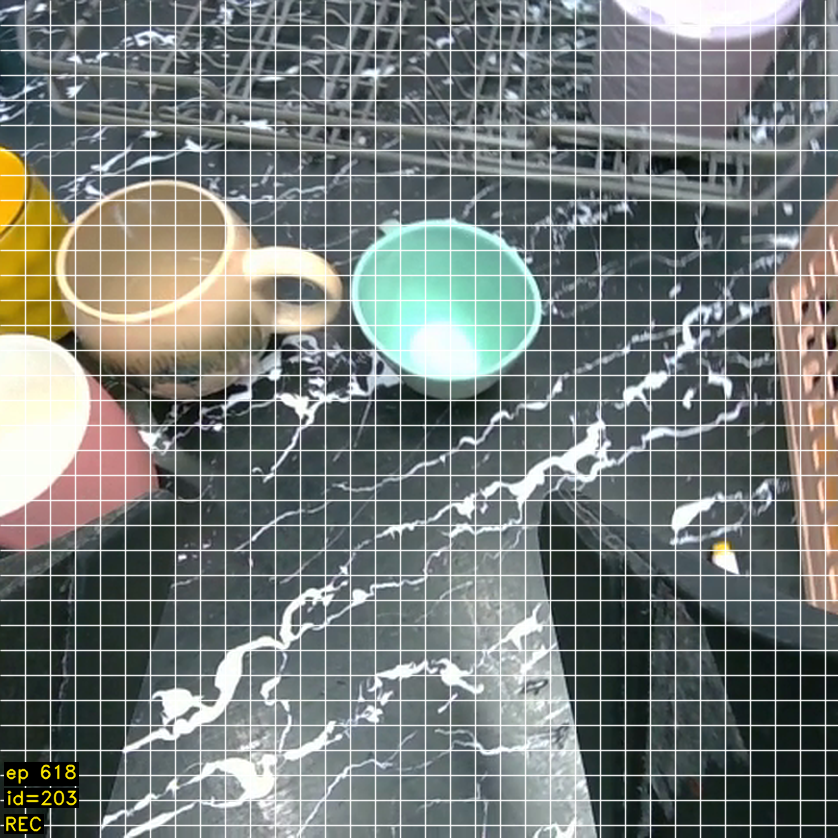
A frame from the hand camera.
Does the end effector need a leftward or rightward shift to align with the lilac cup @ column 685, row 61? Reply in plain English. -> The answer is right.
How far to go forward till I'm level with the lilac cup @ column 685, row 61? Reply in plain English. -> 11.5 inches from the fingertips.
